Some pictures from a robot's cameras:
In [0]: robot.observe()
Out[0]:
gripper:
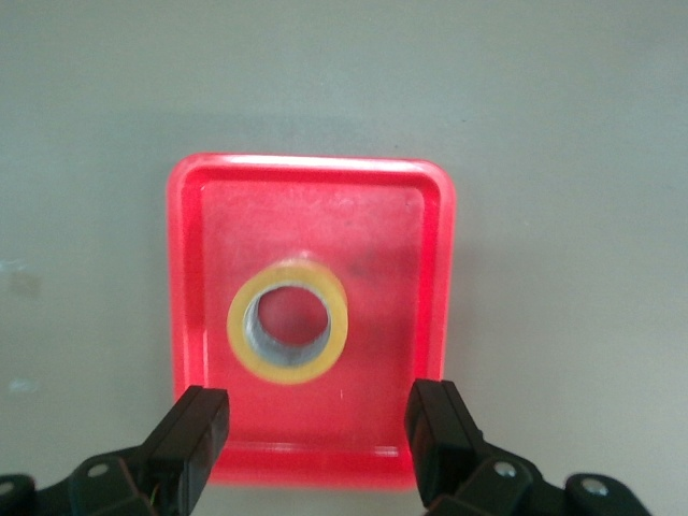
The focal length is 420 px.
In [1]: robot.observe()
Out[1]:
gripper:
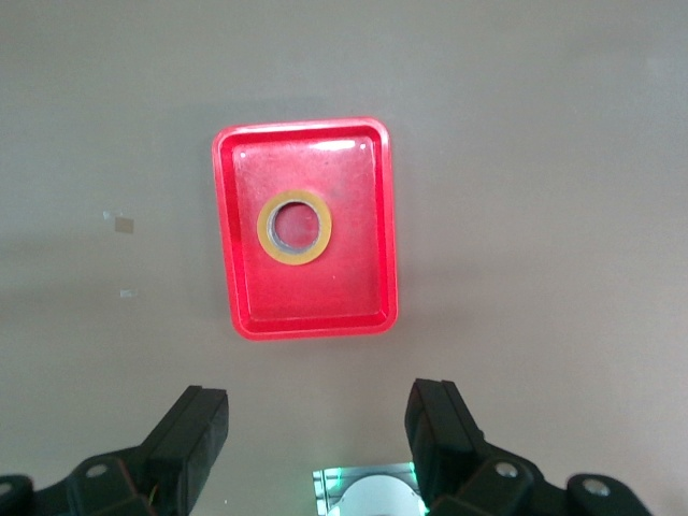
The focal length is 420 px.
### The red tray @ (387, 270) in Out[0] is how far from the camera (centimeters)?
Approximately 42.0 cm

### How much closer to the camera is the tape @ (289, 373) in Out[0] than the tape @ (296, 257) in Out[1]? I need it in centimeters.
23.9 cm

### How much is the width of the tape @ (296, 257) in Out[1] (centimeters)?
Approximately 11.0 cm

